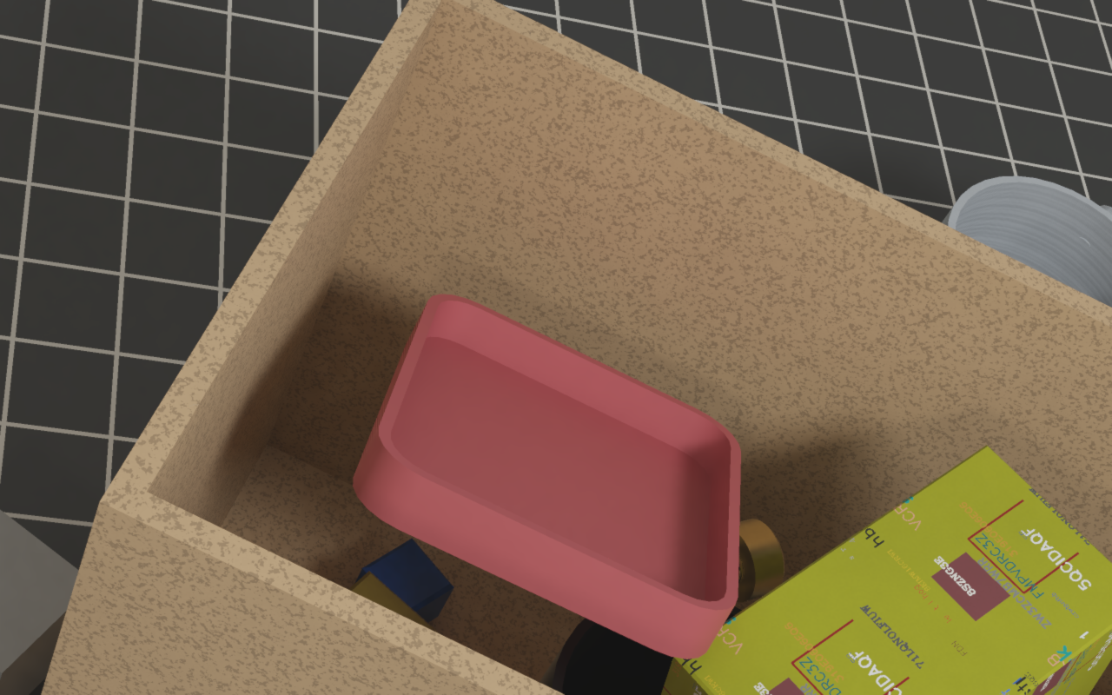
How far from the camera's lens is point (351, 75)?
873 mm

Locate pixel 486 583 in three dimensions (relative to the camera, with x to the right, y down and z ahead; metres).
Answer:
(-0.024, 0.080, 0.744)

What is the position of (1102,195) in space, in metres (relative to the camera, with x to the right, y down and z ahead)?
(0.246, -0.069, 0.981)

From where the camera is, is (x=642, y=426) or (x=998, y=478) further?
(x=642, y=426)

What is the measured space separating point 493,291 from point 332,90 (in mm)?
231

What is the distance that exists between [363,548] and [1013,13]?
1.558 feet

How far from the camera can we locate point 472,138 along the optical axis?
621 millimetres

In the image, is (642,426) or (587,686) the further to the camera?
(587,686)

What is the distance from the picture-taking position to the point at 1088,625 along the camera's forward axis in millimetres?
560

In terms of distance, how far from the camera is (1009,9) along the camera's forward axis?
3.421 feet

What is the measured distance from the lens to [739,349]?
64.5 cm

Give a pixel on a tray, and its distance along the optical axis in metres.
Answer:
(559,476), 0.577 metres

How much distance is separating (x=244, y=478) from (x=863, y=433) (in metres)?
0.208

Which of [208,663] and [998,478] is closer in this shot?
[208,663]

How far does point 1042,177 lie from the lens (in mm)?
975

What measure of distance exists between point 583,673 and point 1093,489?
0.161 metres

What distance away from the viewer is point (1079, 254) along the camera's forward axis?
83.6 centimetres

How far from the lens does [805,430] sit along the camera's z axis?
0.660m
